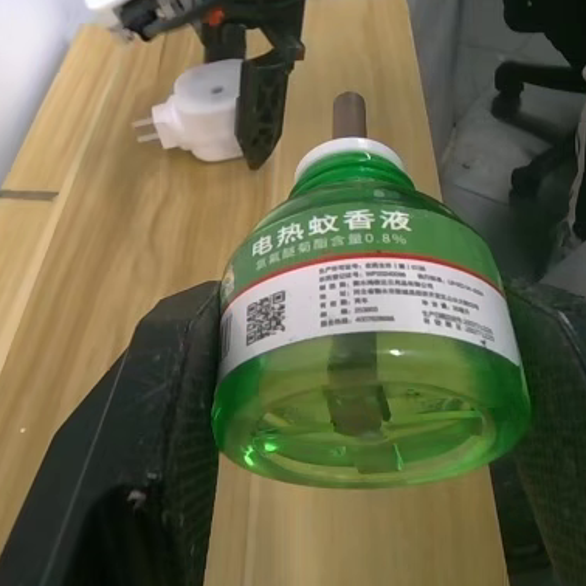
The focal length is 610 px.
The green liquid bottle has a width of 1.5 inches.
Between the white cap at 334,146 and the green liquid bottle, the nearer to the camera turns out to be the green liquid bottle.
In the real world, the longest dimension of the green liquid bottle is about 2.1 inches.
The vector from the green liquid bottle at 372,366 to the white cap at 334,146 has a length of 1.6 inches.
